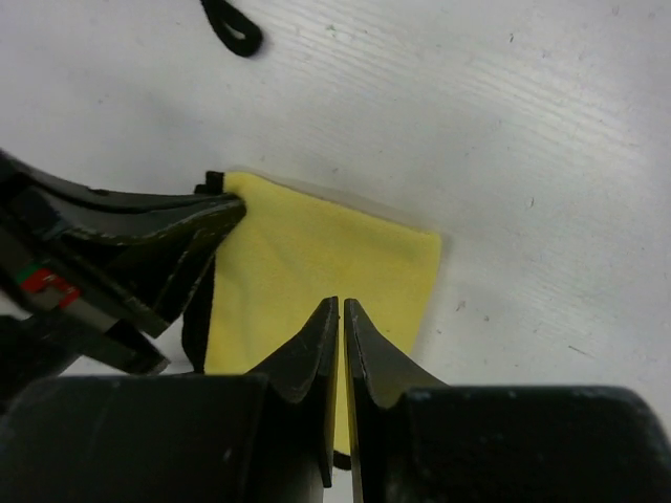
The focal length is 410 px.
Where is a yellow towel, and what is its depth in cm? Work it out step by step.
Position in the image: (301, 248)
Opposite edges: (215, 272), (429, 295)
Apparent span = sqrt((429 - 215)^2 + (295 - 272)^2) = 215 px
Physical span: about 13.4 cm
Distance from the camera = focal length * physical span / apparent span = 410 * 13.4 / 215 = 25.6 cm
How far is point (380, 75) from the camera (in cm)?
20.6
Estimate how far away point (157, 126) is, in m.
0.253
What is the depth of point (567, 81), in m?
0.182
